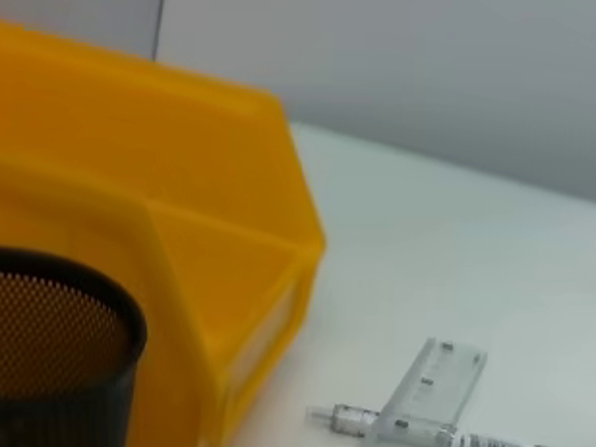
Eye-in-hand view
the spot at pixel (293, 43) or the yellow trash can @ (39, 209) farther away:
the spot at pixel (293, 43)
camera proximity the spot at pixel (124, 126) vs the spot at pixel (430, 231):
the spot at pixel (124, 126)
foreground pick, the spot at pixel (579, 72) vs the ruler @ (417, 413):
the ruler @ (417, 413)
the spot at pixel (117, 237) distance from lens:
382 mm
the spot at pixel (428, 364) compared to the spot at pixel (587, 10), nearer:
the spot at pixel (428, 364)
d(the ruler @ (417, 413), the spot at pixel (117, 237)):
178 mm
